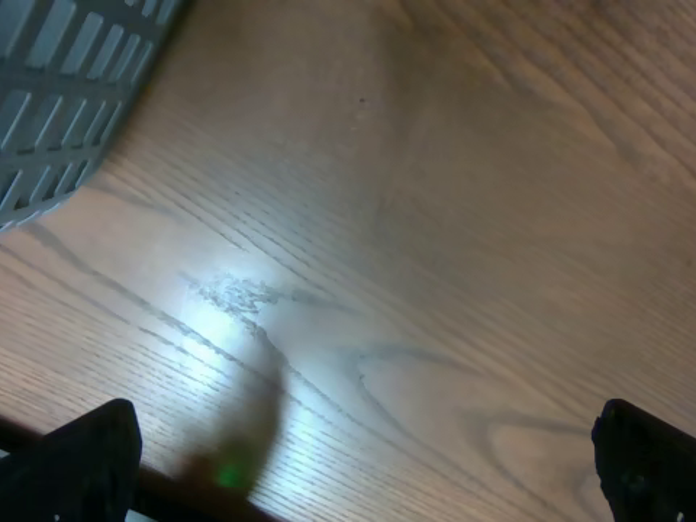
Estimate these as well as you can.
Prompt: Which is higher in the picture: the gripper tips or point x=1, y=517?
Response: the gripper tips

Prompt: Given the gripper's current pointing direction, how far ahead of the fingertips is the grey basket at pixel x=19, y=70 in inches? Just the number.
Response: 3.9

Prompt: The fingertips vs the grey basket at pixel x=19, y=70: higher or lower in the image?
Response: lower

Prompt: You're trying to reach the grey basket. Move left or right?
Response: left

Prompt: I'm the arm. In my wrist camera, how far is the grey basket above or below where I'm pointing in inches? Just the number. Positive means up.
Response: 2.4

